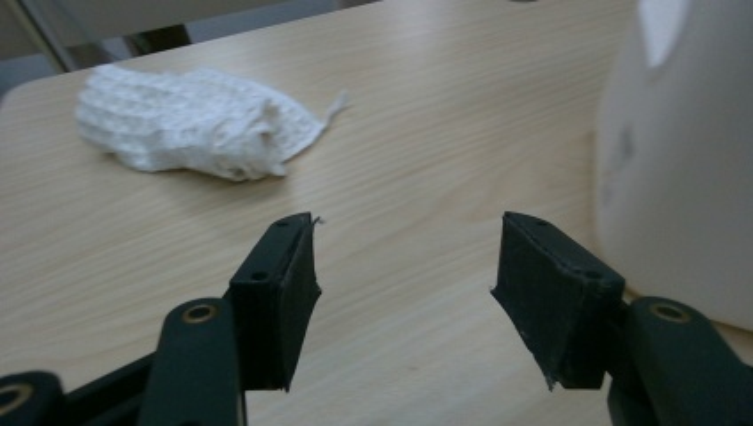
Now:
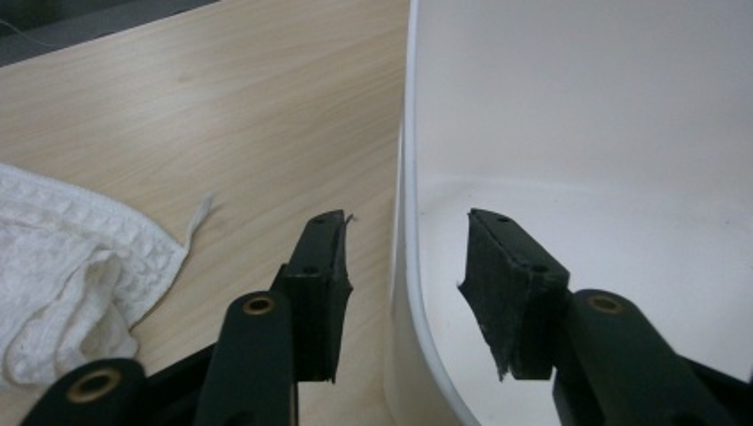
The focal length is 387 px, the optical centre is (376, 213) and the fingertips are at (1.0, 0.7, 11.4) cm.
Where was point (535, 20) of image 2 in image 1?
out of view
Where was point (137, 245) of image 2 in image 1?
[291, 115]
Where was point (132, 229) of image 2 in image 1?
[286, 106]
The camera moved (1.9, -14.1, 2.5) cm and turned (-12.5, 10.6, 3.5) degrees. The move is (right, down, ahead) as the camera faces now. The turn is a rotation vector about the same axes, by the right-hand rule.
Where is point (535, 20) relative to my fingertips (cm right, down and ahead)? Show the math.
Match in image 1: out of view, so can't triangulate
Estimated depth ≈ 21.3 cm
Right of the camera = (x - centre x) × depth / focal length = (535 - 376) × 21.3 / 387 = 8.8 cm
Down from the camera = (y - centre y) × depth / focal length = (20 - 213) × 21.3 / 387 = -10.6 cm
From the fingertips = (right, down, depth) - fingertips = (8.8, -10.6, 21.3) - (1.0, 0.7, 11.4) = (7.8, -11.3, 9.9) cm
Between the fingers? no
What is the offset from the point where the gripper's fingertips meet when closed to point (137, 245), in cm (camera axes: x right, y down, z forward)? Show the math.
Match in image 1: (291, 115)
Lens distortion: small
With the camera's turn undone = (291, 115) rotated by (12.5, -10.6, -3.5) degrees = (190, 17)
Parallax in y = 17 - 245 = -228 px
Pixels from centre = 17 - 213 = -196 px
Depth = (focal length × move down - pixels from centre × move ahead) / parallax = (387 × (-14.1) - (-196) × 2.5) / (-228) = (-5456.7 - (-490)) / (-228) = -4966.7 / (-228) = 21.8 cm
Right of the camera = (x - centre x) × depth / focal length = (137 - 376) × 21.8 / 387 = -13.5 cm
Down from the camera = (y - centre y) × depth / focal length = (245 - 213) × 21.8 / 387 = 1.8 cm
From the fingertips = (right, down, depth) - fingertips = (-13.5, 1.8, 21.8) - (1.0, 0.7, 11.4) = (-14.5, 1.1, 10.4) cm
Between the fingers? no
